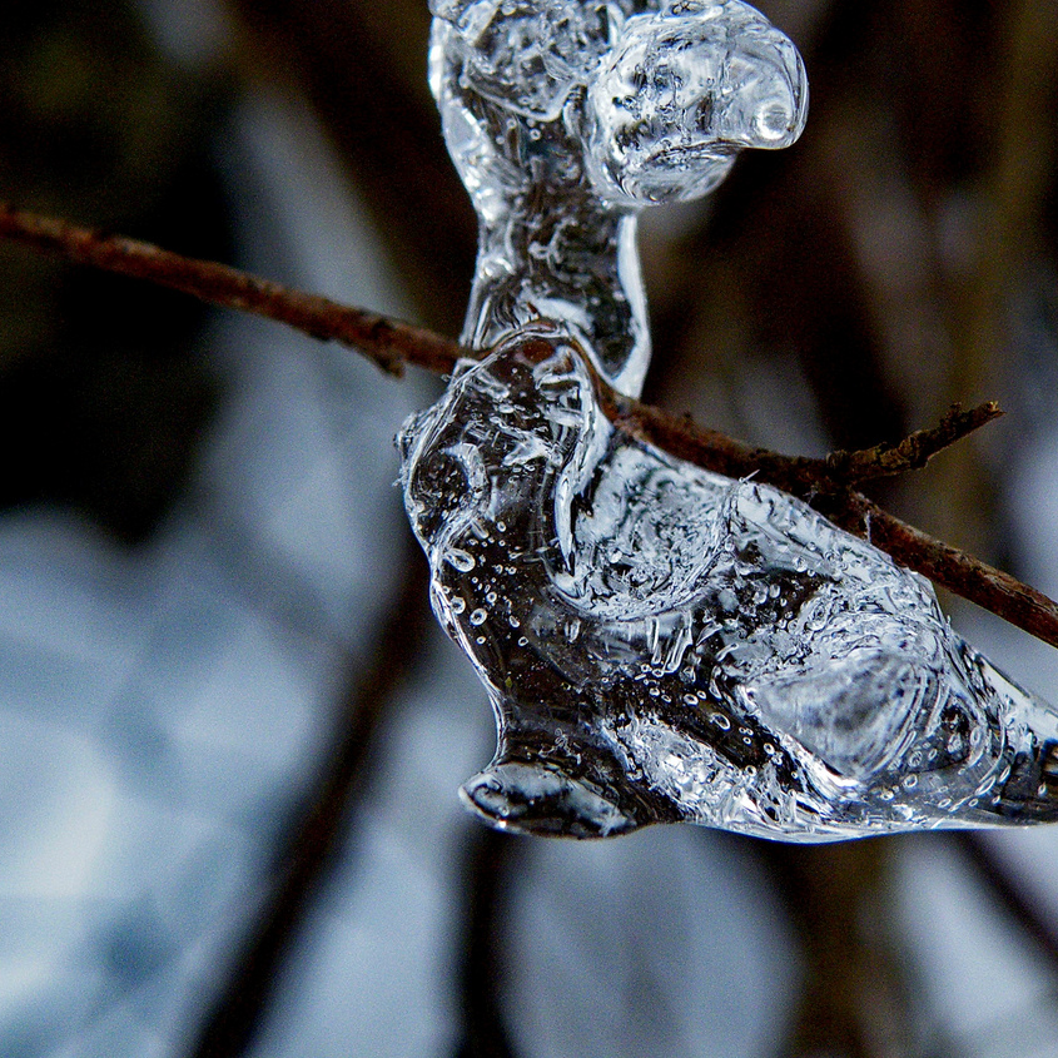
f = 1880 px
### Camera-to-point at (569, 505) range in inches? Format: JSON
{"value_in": 4.8}

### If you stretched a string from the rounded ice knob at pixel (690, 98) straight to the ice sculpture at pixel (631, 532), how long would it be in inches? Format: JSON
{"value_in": 1.2}

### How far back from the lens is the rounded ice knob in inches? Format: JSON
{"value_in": 4.5}

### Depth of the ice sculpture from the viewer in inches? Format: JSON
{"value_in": 4.9}

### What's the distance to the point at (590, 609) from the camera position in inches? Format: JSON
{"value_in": 4.8}

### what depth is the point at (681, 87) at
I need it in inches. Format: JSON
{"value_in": 4.5}

